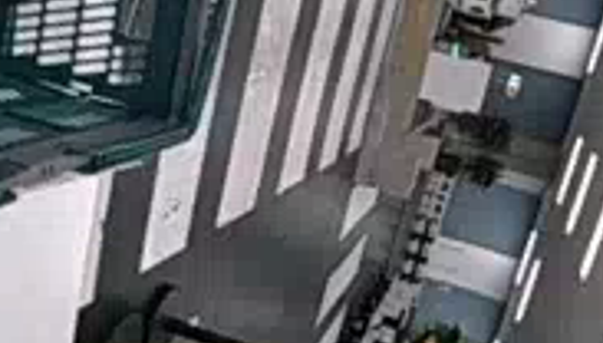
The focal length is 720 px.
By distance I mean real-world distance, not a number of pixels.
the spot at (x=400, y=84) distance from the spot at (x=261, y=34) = 4.03m
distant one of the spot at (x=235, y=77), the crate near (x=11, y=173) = the spot at (x=235, y=77)
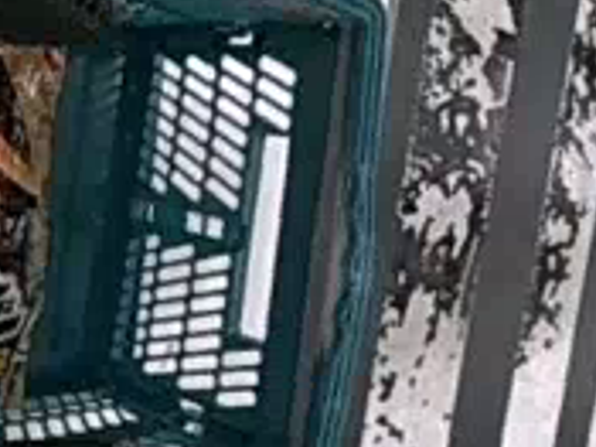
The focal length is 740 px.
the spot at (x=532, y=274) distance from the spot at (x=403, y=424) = 0.70m
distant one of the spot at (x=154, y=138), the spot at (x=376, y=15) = the spot at (x=154, y=138)
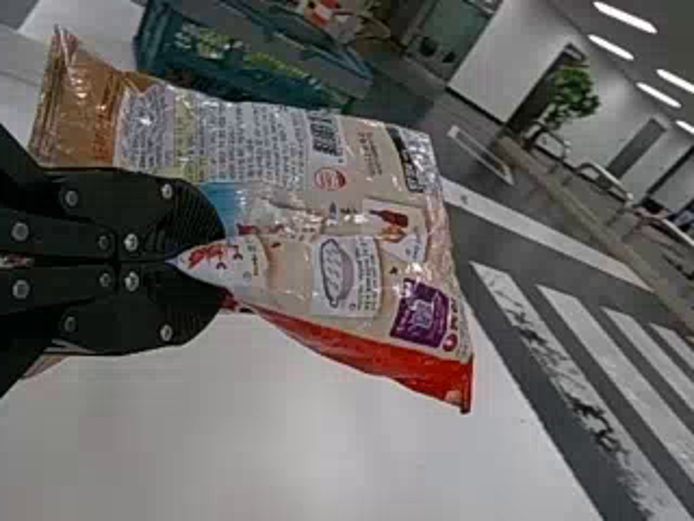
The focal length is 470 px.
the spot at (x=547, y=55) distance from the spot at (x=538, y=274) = 7.91m
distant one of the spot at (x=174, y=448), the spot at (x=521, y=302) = the spot at (x=521, y=302)
